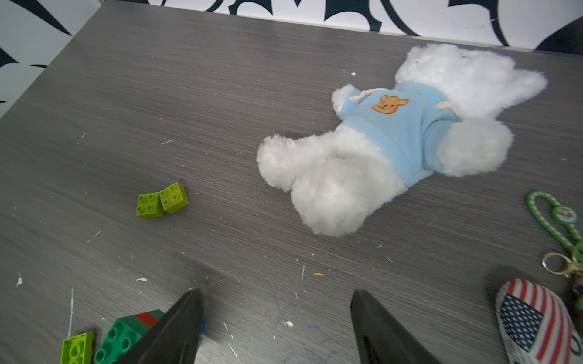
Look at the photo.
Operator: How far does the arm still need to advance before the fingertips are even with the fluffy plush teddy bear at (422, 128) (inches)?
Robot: 5.9 in
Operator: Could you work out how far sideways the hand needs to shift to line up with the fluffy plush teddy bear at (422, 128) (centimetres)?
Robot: Right by 14.4 cm
